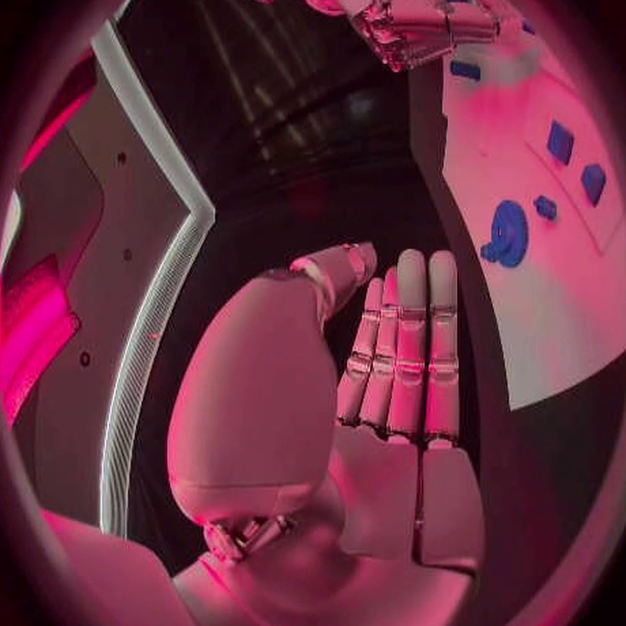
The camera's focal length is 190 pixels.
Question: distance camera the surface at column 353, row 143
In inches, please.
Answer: 37.2 inches.

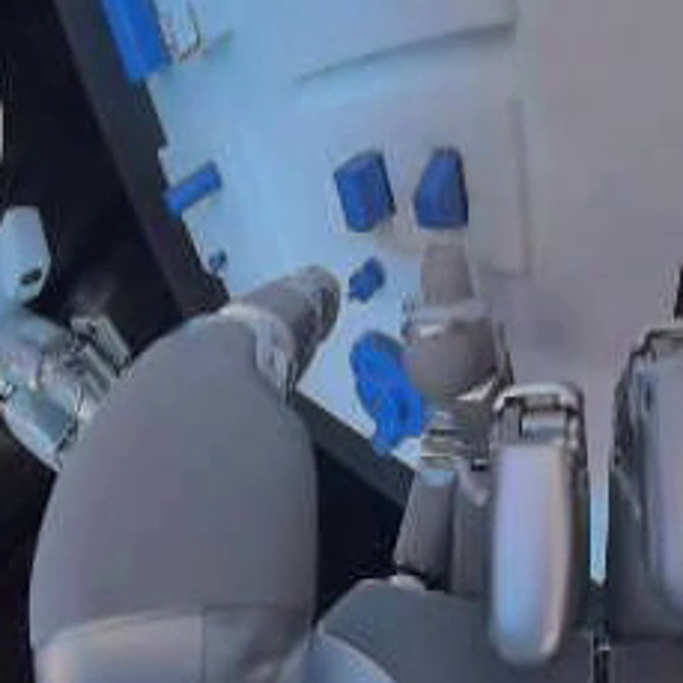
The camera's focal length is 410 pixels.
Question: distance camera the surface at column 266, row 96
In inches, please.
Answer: 7.6 inches.

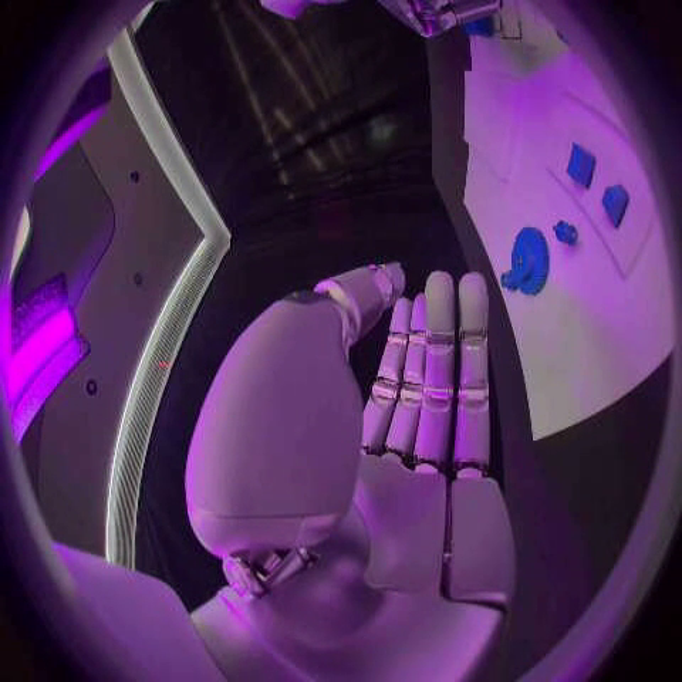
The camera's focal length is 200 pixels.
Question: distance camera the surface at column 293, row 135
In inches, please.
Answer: 38.6 inches.

